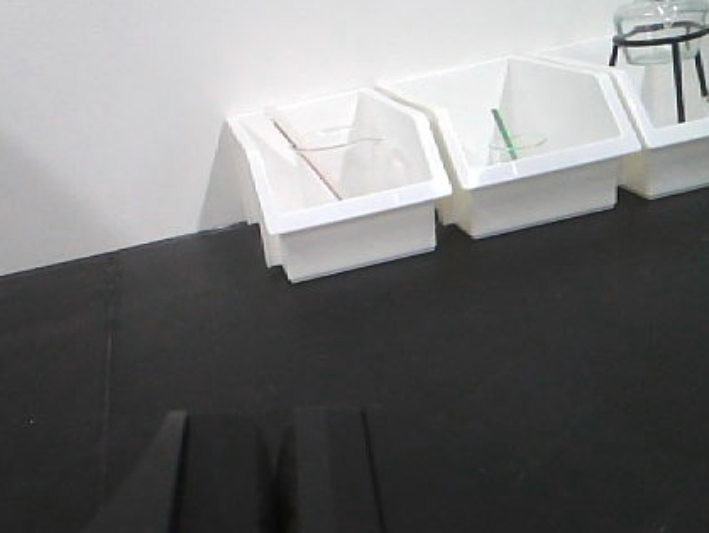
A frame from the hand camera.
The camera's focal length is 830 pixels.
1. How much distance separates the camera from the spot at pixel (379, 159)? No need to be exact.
Roughly 76cm from the viewpoint.
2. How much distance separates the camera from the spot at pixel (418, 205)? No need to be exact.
Roughly 69cm from the viewpoint.
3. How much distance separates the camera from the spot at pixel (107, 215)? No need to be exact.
Roughly 86cm from the viewpoint.
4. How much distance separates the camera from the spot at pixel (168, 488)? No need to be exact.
Roughly 9cm from the viewpoint.
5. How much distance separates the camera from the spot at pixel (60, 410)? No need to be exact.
Roughly 56cm from the viewpoint.
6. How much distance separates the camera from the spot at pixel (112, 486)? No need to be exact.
Roughly 47cm from the viewpoint.
